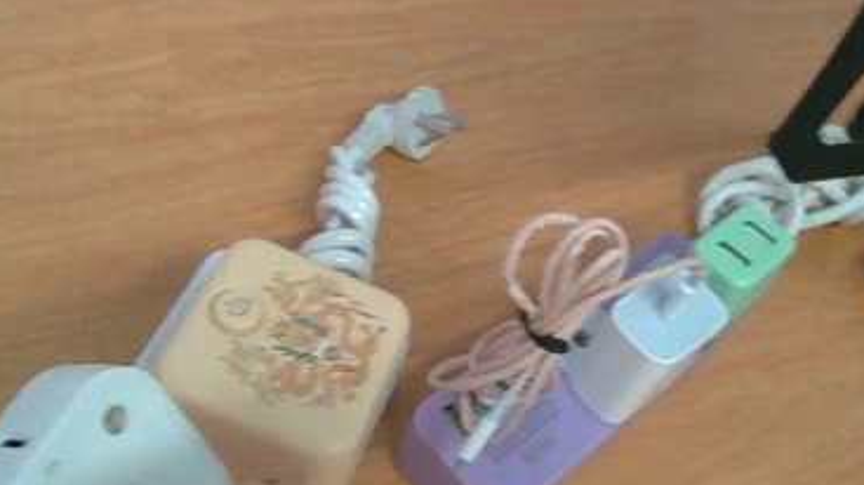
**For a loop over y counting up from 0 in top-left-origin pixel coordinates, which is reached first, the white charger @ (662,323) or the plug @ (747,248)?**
the plug

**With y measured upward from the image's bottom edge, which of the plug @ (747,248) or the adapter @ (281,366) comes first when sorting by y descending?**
the plug

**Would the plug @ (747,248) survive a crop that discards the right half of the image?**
no

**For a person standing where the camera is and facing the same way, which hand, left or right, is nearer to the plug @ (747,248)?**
right

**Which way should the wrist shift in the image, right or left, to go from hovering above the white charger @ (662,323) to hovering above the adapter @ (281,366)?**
left

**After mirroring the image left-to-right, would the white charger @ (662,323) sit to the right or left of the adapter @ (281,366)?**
left

